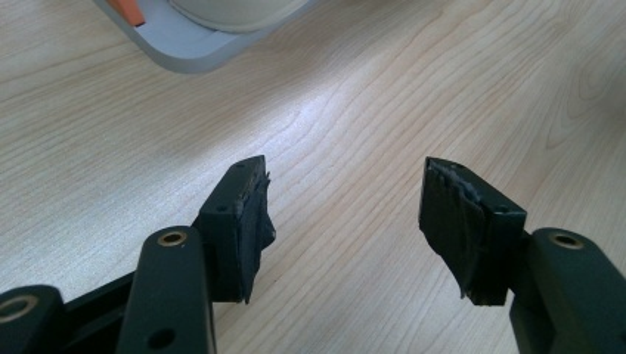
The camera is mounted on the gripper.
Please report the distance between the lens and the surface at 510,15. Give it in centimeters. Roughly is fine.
About 27 centimeters

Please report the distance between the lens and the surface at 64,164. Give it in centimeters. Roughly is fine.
About 14 centimeters

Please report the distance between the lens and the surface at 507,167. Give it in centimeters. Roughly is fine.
About 21 centimeters

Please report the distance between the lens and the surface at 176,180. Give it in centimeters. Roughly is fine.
About 15 centimeters

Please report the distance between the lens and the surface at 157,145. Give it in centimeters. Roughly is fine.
About 15 centimeters

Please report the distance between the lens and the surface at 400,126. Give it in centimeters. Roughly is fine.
About 20 centimeters

